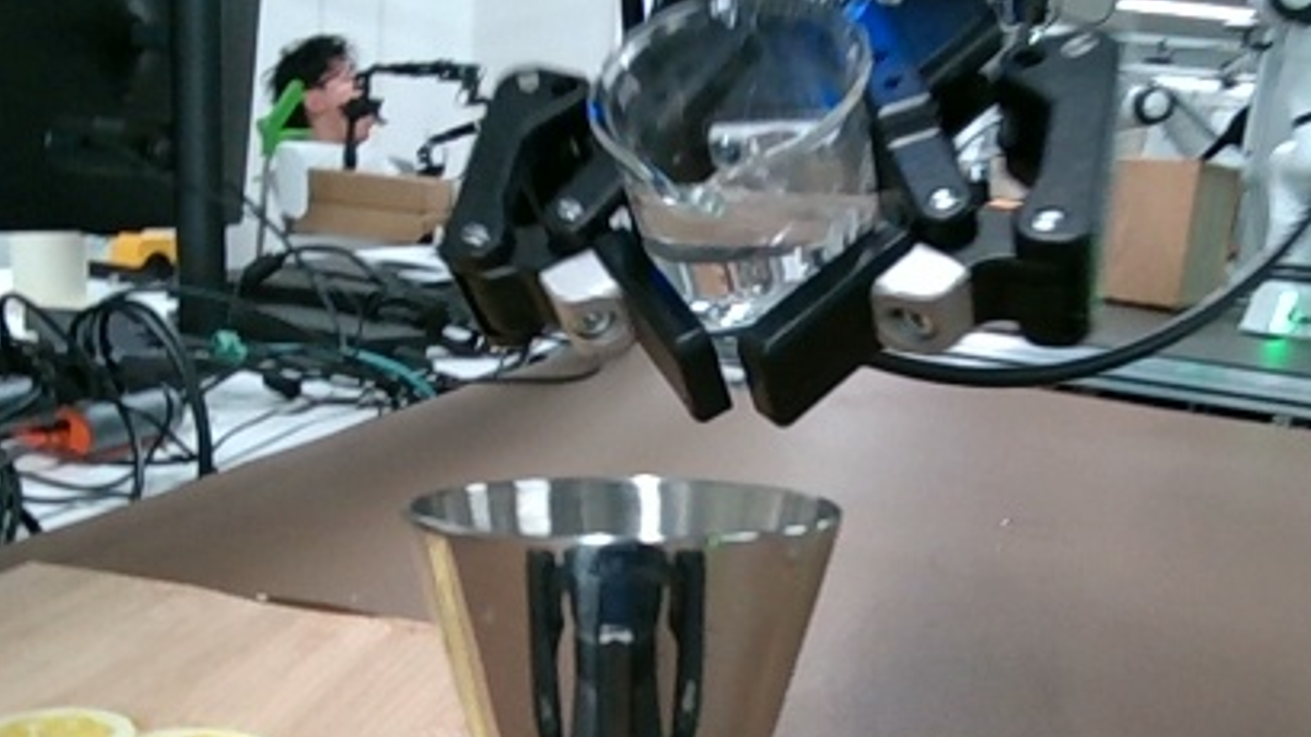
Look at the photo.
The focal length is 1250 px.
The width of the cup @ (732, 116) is 4.8 cm.
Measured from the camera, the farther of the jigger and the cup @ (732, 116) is the cup.
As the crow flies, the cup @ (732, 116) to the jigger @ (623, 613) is 15.8 cm.
